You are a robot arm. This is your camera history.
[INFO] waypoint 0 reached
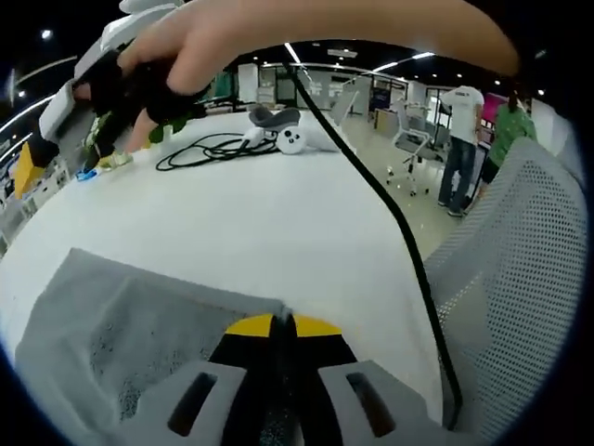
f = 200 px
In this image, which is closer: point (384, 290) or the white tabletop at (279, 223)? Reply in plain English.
I'd say point (384, 290).
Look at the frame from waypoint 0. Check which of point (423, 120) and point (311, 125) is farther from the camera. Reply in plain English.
Point (423, 120) is farther.
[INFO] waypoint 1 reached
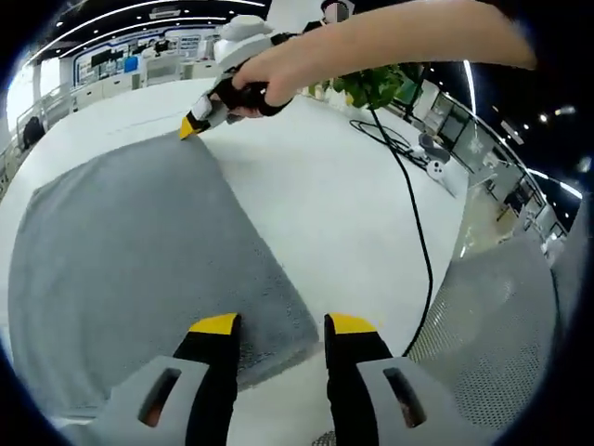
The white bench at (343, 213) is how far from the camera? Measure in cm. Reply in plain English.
Depth: 24.5 centimetres.
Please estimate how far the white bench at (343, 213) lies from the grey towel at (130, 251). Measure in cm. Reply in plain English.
Estimated: 24.5 centimetres.
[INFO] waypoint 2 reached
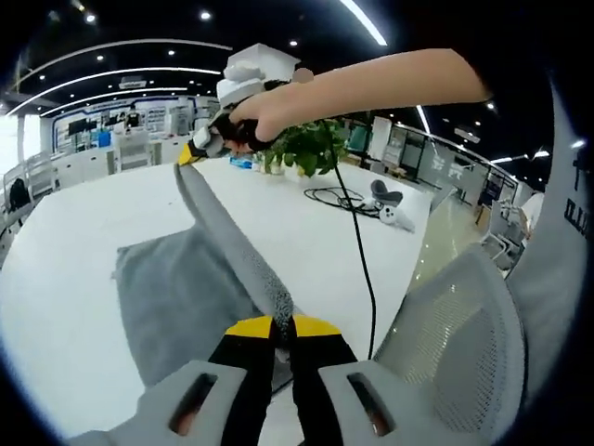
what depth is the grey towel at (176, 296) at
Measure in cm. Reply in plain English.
24.2 centimetres.
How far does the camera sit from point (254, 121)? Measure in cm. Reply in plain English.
Around 23.9 centimetres.
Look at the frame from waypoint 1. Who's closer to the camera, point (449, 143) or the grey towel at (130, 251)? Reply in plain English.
That would be the grey towel at (130, 251).
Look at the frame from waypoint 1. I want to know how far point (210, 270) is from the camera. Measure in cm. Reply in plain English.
Approximately 14.9 centimetres.
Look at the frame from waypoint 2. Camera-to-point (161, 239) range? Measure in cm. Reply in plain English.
Roughly 34.7 centimetres.
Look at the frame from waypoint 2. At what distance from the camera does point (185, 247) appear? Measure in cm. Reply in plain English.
34.7 centimetres.
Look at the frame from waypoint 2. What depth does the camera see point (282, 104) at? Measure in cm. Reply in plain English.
Roughly 18.7 centimetres.
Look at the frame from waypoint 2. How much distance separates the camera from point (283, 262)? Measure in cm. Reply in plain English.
36.6 centimetres, roughly.
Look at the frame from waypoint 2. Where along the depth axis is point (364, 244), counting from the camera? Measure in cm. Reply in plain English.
About 47.5 centimetres.
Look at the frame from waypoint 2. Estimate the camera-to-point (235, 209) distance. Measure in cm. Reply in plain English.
The depth is 53.2 centimetres.
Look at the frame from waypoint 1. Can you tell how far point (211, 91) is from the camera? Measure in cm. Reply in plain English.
18.4 centimetres or so.
